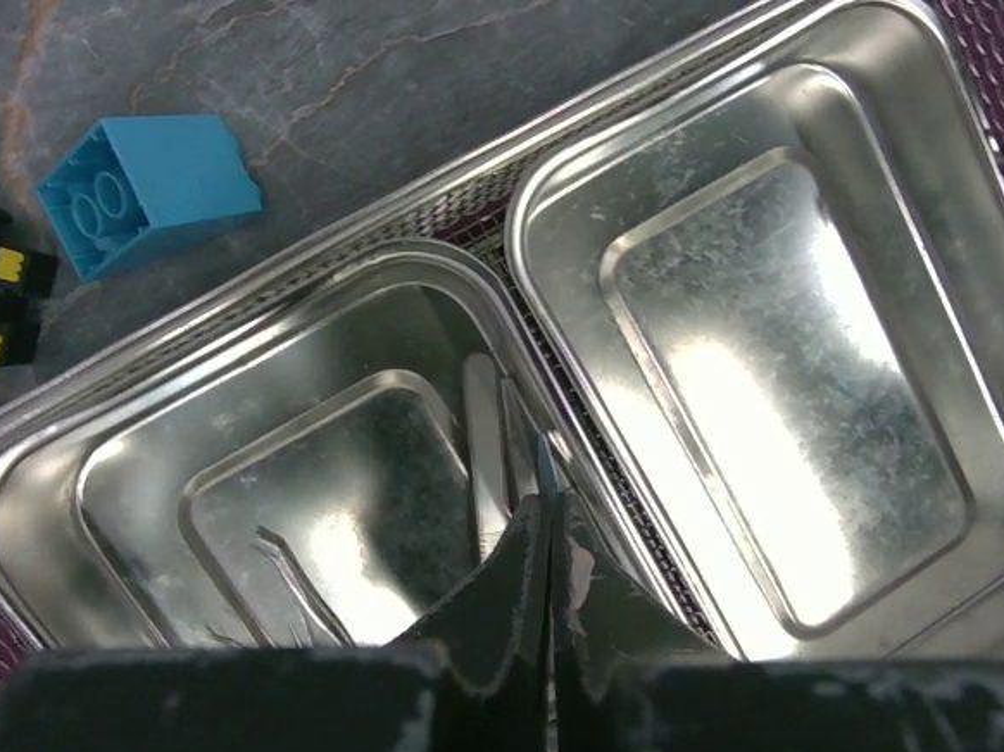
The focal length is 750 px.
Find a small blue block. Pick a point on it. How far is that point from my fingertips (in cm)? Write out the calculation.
Where the fingertips would meet: at (550, 509), depth ~ 14.9 cm
Small blue block: at (149, 188), depth ~ 20.7 cm
Ahead = object depth - fingertip depth = 20.7 - 14.9 = 5.8 cm
Right of the fingertips ~ -11.3 cm
Down from the fingertips ~ -8.2 cm
Distance = sqrt(ahead**2 + right**2 + down**2) = sqrt(5.8**2 + (-11.3)**2 + (-8.2)**2) = 15.1 cm
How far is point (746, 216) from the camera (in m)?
0.270
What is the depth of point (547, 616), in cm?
8.9
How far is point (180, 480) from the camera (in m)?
0.246
